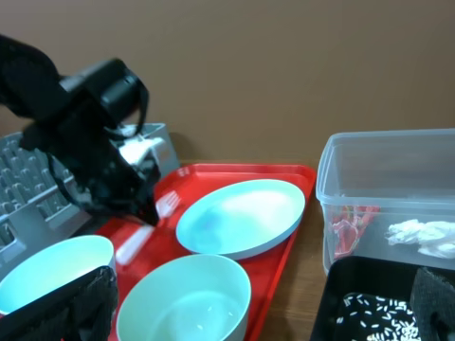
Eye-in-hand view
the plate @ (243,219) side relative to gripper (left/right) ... Left
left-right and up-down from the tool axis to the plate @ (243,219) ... Left: 34 millimetres and down: 186 millimetres
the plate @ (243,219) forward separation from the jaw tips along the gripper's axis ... 314 millimetres
